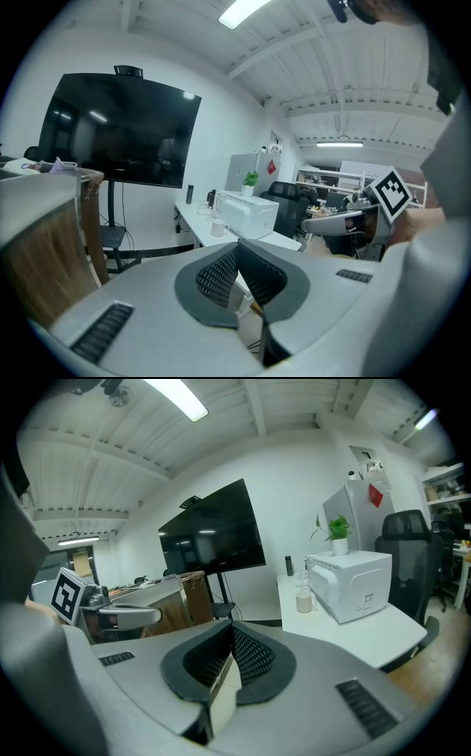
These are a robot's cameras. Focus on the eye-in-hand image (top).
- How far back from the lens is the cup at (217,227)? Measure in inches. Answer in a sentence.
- The distance from the camera to the cup at (217,227) is 25.8 inches.
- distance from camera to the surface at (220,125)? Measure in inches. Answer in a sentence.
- In camera coordinates, the surface at (220,125) has a depth of 56.4 inches.
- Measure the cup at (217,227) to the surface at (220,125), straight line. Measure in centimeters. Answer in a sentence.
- In the real scene, the cup at (217,227) and the surface at (220,125) are separated by 134.9 centimeters, point to point.
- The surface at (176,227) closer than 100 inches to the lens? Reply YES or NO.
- YES.
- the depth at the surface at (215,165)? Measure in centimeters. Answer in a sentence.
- The range from the camera to the surface at (215,165) is 149.8 centimeters.
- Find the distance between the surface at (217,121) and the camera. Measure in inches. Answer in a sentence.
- Looking through the camera, the surface at (217,121) is about 54.9 inches away.
